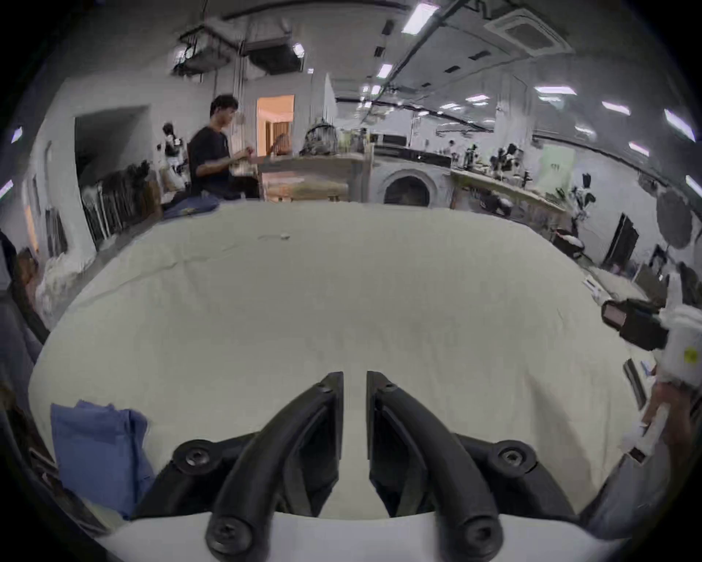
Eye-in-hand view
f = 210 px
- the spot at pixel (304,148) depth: 1.4 m.
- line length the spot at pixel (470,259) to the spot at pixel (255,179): 1.7 m.
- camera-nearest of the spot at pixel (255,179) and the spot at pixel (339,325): The spot at pixel (339,325).
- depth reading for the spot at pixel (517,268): 0.5 m.
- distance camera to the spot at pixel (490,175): 4.1 m.
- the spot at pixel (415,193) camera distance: 1.4 m.
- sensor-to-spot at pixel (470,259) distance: 0.5 m.
